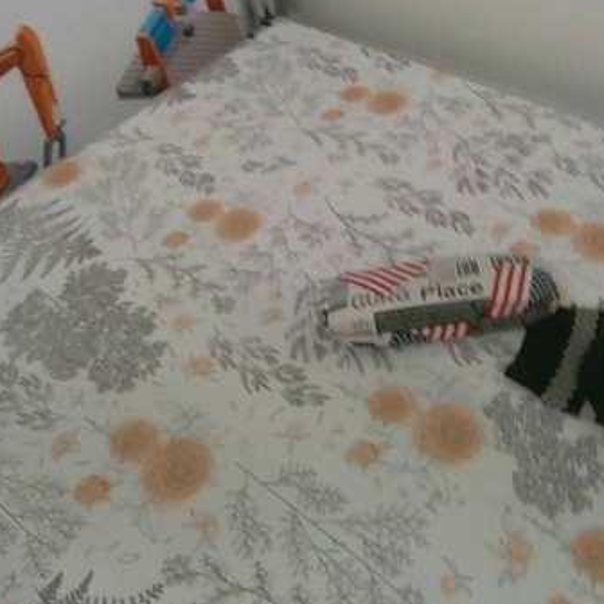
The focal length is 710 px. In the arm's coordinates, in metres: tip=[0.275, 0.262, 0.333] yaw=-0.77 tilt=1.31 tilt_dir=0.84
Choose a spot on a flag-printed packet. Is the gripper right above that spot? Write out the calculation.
Flag-printed packet: pixel (457, 295)
Where the gripper would land: below the picture
Gap right in the picture ≈ 0.035 m
Gap up in the picture ≈ 0.270 m
Picture right, in the arm's axes = (cos(yaw), sin(yaw)) = (cos(-0.77), sin(-0.77)) = (0.718, -0.696)
Picture up, in the arm's axes = (-sin(yaw), cos(yaw)) = (0.696, 0.718)
Move = gap right × picture right + gap up × picture up = 0.035 × (0.718, -0.696) + 0.270 × (0.696, 0.718) = (0.213, 0.170) m
Target = tip + move = (0.275, 0.262) + (0.213, 0.170) = (0.488, 0.432) m
Length of the move = √(0.213² + 0.170²) = 0.273 m
Lined up (within 0.02 m)? 0.273 ≥ 0.02, so no
